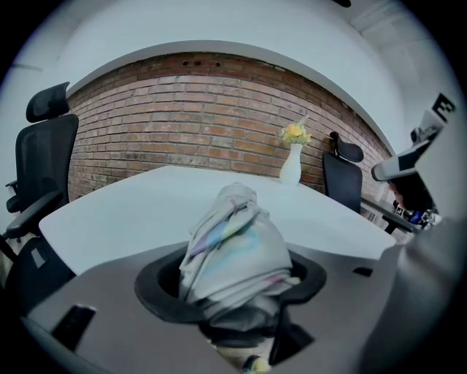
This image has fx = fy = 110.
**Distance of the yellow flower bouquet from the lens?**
40 centimeters.

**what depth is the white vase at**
49 centimeters.

